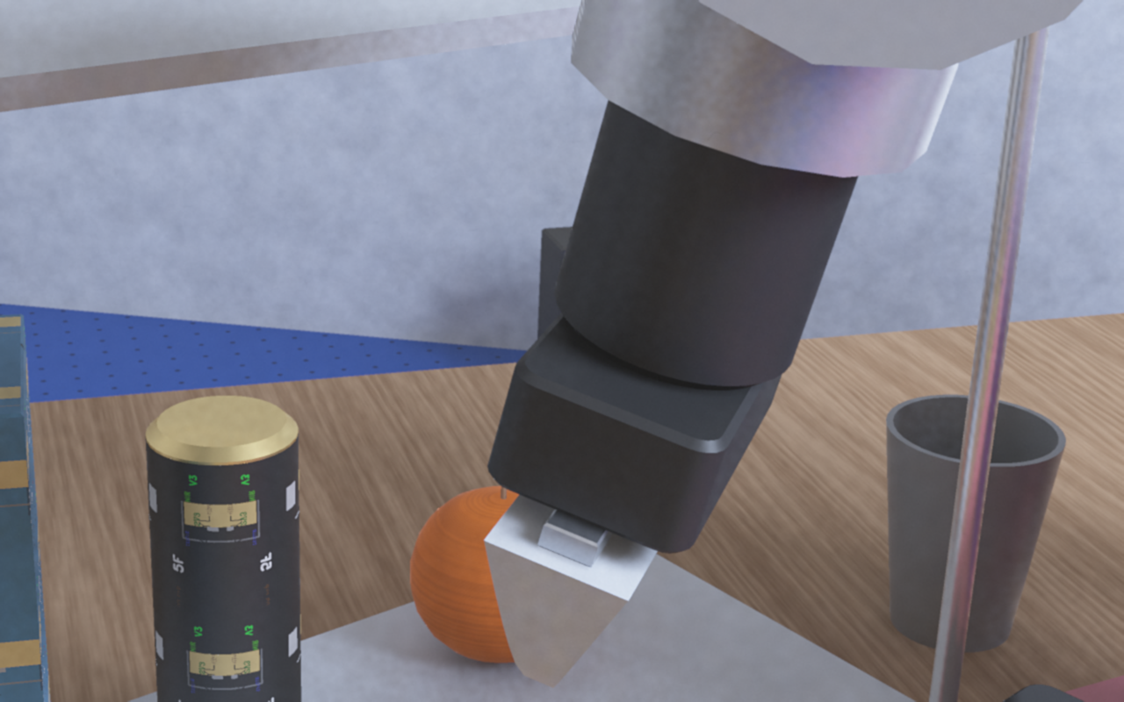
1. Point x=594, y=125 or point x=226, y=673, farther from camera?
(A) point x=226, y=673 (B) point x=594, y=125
B
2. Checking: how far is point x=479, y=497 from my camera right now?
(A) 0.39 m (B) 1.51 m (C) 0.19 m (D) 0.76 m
D
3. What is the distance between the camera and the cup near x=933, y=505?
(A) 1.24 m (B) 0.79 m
B
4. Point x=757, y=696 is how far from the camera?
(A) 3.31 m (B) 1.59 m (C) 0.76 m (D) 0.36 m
C
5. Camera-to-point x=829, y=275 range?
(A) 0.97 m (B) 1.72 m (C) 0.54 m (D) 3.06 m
D
